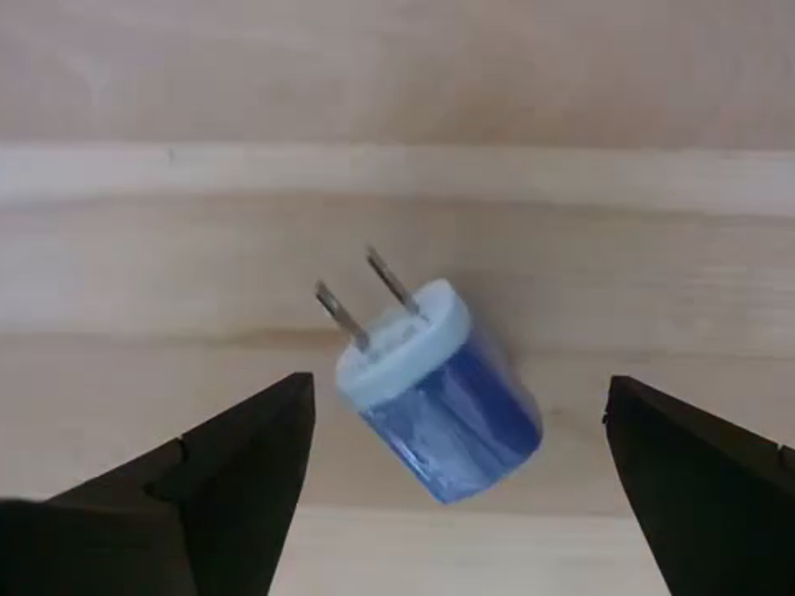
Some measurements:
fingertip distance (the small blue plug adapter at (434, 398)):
1.5 centimetres
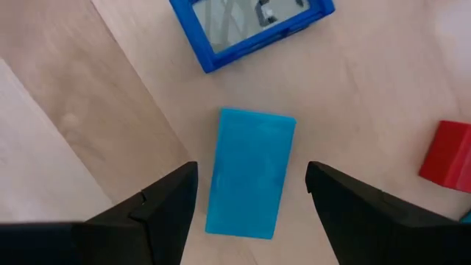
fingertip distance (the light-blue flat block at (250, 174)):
0.4 centimetres
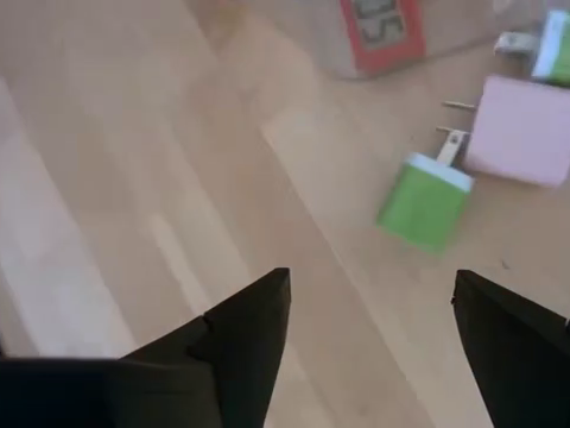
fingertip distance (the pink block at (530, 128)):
11.3 centimetres
